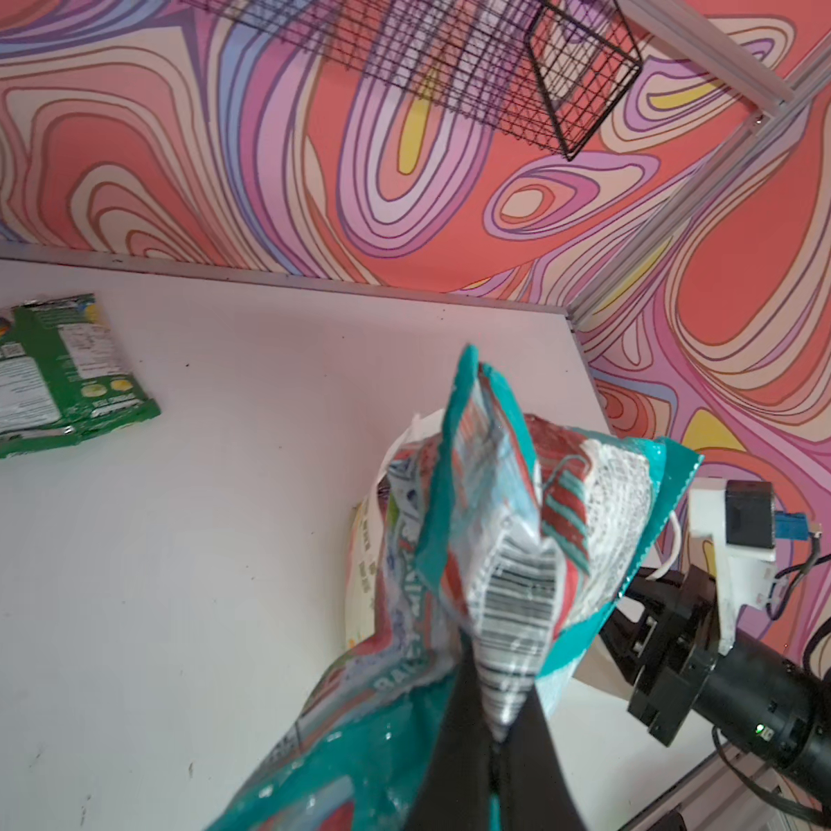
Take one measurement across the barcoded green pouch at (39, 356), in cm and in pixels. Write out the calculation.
Real span: about 14.1 cm
Edges: (22, 305), (70, 444)
Apparent span = sqrt((70 - 22)^2 + (444 - 305)^2) = 147 px
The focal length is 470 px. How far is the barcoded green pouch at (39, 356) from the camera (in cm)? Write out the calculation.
Distance = focal length * real span / apparent span = 470 * 14.1 / 147 = 45.1 cm
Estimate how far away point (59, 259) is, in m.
0.52
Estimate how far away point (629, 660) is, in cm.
31.0
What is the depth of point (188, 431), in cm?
49.9
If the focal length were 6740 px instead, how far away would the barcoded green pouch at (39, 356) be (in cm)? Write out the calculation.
Distance = focal length * real span / apparent span = 6740 * 14.1 / 147 = 646.5 cm
